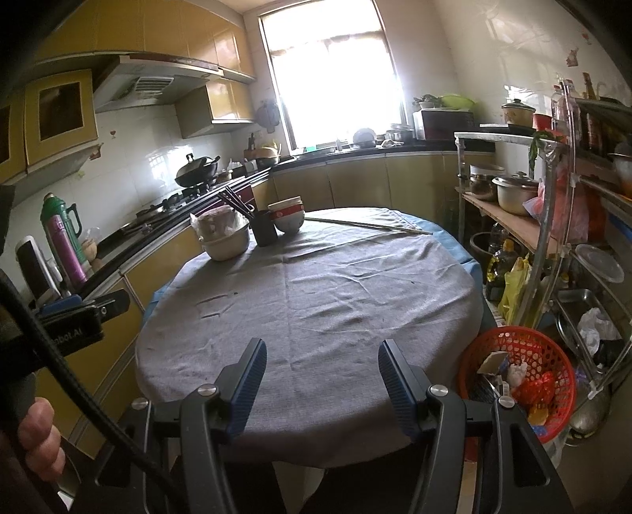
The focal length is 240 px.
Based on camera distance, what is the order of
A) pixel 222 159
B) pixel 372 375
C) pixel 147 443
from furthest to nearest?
pixel 222 159
pixel 372 375
pixel 147 443

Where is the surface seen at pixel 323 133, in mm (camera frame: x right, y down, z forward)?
(36, -1402, 2056)

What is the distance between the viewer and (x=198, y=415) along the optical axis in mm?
64

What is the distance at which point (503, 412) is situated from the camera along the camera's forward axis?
5.8 cm

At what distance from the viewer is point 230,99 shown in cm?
153.8

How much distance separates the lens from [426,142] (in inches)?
58.47

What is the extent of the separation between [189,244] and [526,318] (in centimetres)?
129.0

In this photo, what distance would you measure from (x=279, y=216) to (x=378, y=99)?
6.212 ft

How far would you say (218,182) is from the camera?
1.574 meters

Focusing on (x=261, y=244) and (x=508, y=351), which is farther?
(x=261, y=244)

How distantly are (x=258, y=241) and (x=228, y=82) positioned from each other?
5.870 ft

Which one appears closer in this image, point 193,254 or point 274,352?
point 274,352

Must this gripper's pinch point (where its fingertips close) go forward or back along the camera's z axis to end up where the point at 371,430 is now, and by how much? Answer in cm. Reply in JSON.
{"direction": "forward", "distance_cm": 11.9}

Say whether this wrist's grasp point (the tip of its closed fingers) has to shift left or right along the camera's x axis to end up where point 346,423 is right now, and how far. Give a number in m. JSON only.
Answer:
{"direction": "right", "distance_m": 0.030}

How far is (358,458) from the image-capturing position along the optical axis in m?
0.233

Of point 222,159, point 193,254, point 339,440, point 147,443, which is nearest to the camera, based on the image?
point 147,443

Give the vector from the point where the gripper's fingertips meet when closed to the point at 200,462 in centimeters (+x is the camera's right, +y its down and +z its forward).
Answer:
(-3.4, 1.3, -8.3)

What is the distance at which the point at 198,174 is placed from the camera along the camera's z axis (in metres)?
1.237

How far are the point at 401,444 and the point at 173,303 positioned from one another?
625 mm

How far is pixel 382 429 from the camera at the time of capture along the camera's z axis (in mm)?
249

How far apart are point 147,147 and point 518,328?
1.980m

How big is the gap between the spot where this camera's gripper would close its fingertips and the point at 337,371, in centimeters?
21.6

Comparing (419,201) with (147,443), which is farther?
(419,201)

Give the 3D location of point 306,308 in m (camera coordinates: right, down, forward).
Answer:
(-0.026, 0.057, 0.460)

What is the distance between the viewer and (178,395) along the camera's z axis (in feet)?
1.045

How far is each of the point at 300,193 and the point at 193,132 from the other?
100.2cm

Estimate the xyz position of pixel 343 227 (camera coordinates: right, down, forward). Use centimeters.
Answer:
(7.7, -16.7, 77.1)
